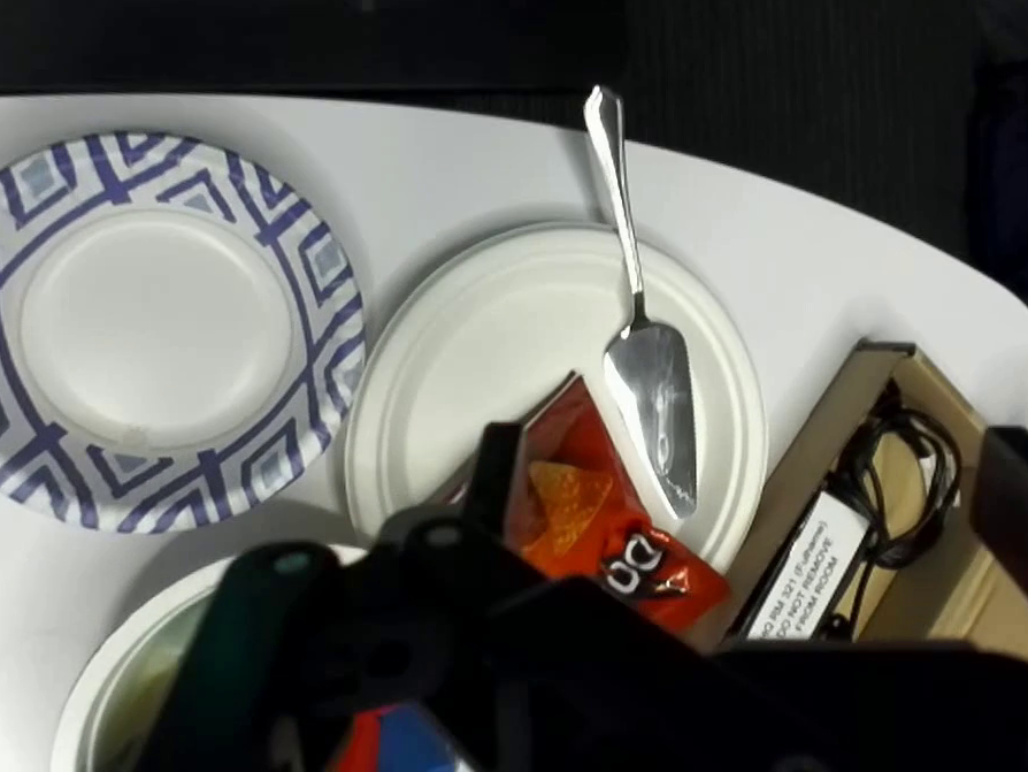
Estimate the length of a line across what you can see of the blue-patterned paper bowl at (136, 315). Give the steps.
Real size ≈ 14.6 cm
Edges: (74, 524), (198, 142)
Apparent size = √((198 − 74)² + (524 − 142)²) = 402 px
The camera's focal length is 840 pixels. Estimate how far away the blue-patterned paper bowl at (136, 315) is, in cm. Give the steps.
Distance = focal length × real size / apparent size = 840 × 14.6 / 402 = 30.5 cm
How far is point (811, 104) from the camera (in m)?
1.32
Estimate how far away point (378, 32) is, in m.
0.38
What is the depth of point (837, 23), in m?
1.33
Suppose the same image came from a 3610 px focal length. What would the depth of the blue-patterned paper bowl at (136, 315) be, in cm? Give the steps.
Distance = focal length × real size / apparent size = 3610 × 14.6 / 402 = 131.1 cm
